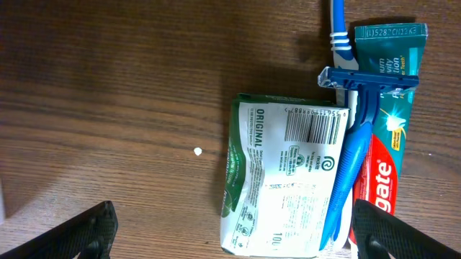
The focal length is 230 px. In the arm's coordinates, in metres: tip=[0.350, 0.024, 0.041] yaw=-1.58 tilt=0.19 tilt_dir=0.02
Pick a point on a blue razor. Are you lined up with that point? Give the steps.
Blue razor: at (372, 83)
Where the gripper would land: (228, 177)
Error right in the image ≈ 0.067 m
Error up in the image ≈ 0.052 m
Image right, in the arm's axes = (cos(yaw), sin(yaw)) = (cos(-1.58), sin(-1.58)) = (-0.009, -1.000)
Image up, in the arm's axes = (-sin(yaw), cos(yaw)) = (1.000, -0.009)
Move = error right · image right + error up · image up = 0.067 · (-0.009, -1.000) + 0.052 · (1.000, -0.009) = (0.051, -0.067) m
Goal = tip + move = (0.350, 0.024) + (0.051, -0.067) = (0.401, -0.043) m
Distance to move = √(0.051² + (-0.067)²) = 0.084 m
Lined up (within 0.02 m)? 0.084 ≥ 0.02, so no
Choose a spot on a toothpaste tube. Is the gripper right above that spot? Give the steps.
Toothpaste tube: at (390, 43)
Where the gripper would land: (228, 177)
Error right in the image ≈ 0.082 m
Error up in the image ≈ 0.072 m
Image right, in the arm's axes = (cos(yaw), sin(yaw)) = (cos(-1.58), sin(-1.58)) = (-0.009, -1.000)
Image up, in the arm's axes = (-sin(yaw), cos(yaw)) = (1.000, -0.009)
Move = error right · image right + error up · image up = 0.082 · (-0.009, -1.000) + 0.072 · (1.000, -0.009) = (0.071, -0.083) m
Goal = tip + move = (0.350, 0.024) + (0.071, -0.083) = (0.421, -0.059) m
Distance to move = √(0.071² + (-0.083)²) = 0.109 m
Lined up (within 0.02 m)? 0.109 ≥ 0.02, so no
